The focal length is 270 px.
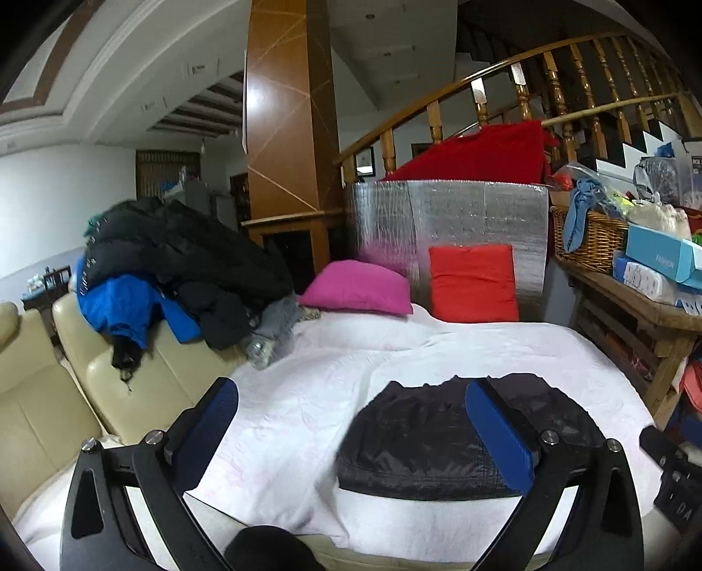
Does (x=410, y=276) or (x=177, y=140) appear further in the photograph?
(x=177, y=140)

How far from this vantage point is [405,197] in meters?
1.175

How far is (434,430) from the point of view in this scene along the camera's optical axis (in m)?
0.426

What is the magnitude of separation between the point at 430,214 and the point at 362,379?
33.53 inches

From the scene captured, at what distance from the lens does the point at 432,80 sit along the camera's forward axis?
9.590ft

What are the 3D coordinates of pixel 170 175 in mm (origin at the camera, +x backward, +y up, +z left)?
(-3380, 2090, 2954)

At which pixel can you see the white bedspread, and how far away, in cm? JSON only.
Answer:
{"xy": [306, 387], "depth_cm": 69.9}

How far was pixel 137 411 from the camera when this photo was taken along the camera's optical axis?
47.3 centimetres

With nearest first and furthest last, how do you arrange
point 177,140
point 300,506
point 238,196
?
point 300,506
point 177,140
point 238,196

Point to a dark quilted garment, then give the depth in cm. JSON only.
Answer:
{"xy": [421, 444], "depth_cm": 39.9}

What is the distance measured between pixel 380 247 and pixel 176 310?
0.963m

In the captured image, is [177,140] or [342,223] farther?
[177,140]

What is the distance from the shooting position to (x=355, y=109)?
11.854 feet

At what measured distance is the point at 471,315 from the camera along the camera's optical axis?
40.12 inches

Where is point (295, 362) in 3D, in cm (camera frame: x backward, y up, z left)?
(-84.4, -19.1, 17.2)

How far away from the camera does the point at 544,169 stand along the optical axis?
35.42 inches

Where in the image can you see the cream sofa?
(109, 378)

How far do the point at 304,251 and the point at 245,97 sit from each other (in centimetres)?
89.8

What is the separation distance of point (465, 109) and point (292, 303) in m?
4.168

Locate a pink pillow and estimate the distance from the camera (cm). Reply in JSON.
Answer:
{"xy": [358, 288], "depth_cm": 92.9}

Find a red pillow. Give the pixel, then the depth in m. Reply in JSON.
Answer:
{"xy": [474, 286], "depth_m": 1.069}

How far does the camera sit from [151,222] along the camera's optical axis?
0.591 m
